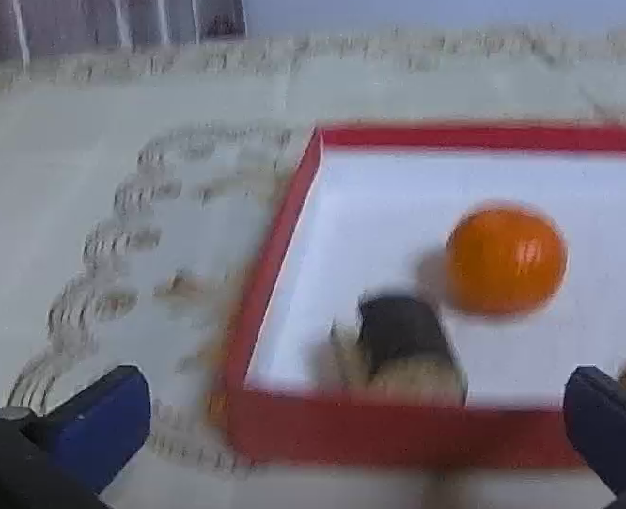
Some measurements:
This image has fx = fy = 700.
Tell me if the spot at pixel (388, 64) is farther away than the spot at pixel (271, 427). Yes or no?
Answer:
Yes.
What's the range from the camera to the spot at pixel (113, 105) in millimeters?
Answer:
486
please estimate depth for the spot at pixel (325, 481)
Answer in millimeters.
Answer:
195
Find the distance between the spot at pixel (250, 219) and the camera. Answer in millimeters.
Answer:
330
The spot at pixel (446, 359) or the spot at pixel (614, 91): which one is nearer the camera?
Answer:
spot at pixel (446, 359)
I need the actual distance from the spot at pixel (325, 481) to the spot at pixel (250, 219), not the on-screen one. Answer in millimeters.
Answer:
161
